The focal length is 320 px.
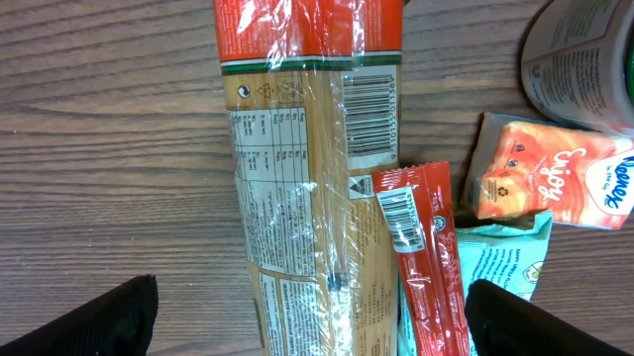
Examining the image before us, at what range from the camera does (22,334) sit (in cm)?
21.8

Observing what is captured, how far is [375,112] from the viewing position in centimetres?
14.2

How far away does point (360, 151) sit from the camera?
0.145 m

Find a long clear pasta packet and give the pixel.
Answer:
[308,178]

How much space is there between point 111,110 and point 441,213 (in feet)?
0.584

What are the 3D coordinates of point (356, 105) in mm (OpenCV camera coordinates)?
(18, -31, 139)

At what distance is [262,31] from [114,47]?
89 mm

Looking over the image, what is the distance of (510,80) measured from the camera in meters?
0.163

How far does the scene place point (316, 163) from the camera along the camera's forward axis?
0.472ft

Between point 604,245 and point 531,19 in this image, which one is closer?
point 531,19

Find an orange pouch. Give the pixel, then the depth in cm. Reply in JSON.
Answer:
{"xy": [555, 183], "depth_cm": 15.4}

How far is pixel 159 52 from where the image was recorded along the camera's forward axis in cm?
16.3

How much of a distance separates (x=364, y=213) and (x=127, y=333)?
102 millimetres

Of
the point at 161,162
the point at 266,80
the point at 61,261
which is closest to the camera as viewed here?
the point at 266,80

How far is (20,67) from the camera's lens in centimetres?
16.7

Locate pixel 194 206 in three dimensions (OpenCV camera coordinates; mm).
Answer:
(-70, 17, 188)

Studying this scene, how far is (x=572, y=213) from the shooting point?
159 millimetres

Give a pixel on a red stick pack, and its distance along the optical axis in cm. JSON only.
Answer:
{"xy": [421, 258], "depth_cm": 15.3}

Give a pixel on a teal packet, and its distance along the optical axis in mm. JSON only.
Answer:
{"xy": [495, 267], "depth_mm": 159}

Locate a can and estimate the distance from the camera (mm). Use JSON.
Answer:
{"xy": [584, 59], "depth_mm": 118}

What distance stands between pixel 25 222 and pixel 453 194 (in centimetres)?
25.5

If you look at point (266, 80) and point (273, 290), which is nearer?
point (266, 80)
